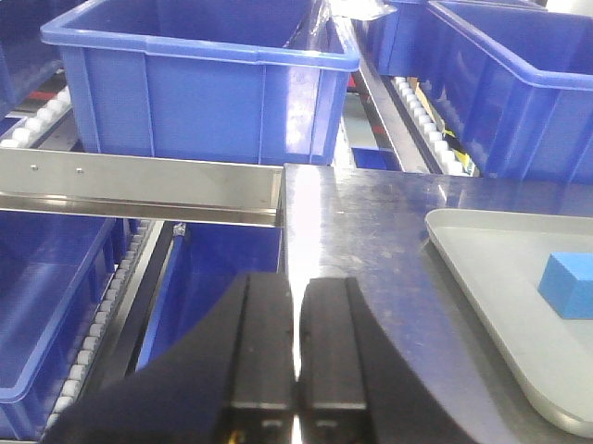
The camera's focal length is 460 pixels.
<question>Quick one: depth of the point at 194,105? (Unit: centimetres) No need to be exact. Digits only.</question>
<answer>54</answer>
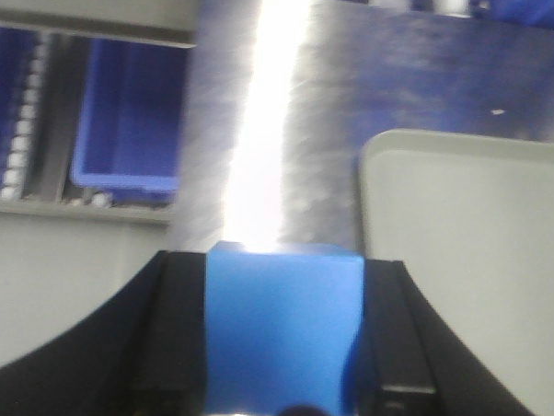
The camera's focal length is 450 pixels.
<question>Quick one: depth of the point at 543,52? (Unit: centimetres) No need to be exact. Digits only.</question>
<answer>42</answer>
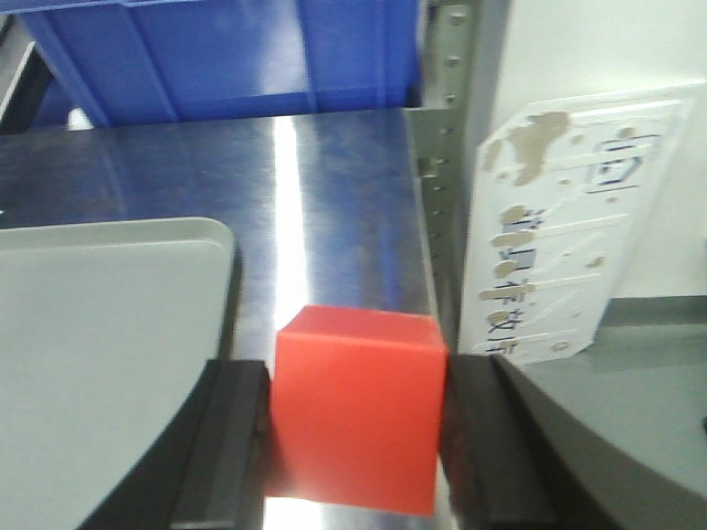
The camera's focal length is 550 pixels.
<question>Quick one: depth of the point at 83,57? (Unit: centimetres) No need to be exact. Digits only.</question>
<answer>47</answer>
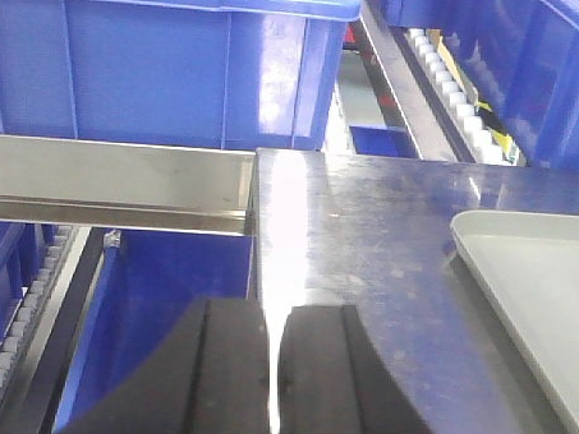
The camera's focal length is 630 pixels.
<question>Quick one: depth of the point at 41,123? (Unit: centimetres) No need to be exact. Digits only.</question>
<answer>56</answer>
